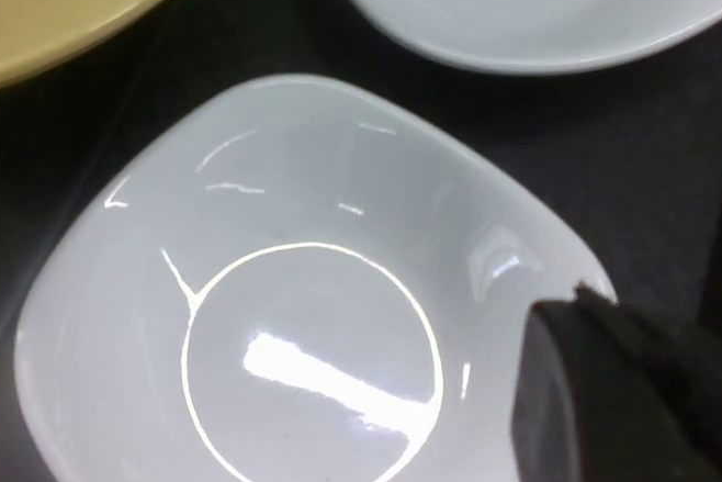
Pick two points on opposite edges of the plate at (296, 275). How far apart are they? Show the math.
Actual size ≈ 13.9 cm
Opposite edges: (34, 284), (609, 284)
Apparent size = 609 − 34 = 575 px
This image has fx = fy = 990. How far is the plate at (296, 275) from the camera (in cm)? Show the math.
Depth = focal length × actual size ÷ apparent size = 990 × 13.9 ÷ 575 = 23.9 cm
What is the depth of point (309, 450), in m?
0.242
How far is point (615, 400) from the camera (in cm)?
9.1
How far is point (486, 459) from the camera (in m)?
0.234
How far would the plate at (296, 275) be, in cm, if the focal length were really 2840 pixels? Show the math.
Depth = focal length × actual size ÷ apparent size = 2840 × 13.9 ÷ 575 = 68.7 cm
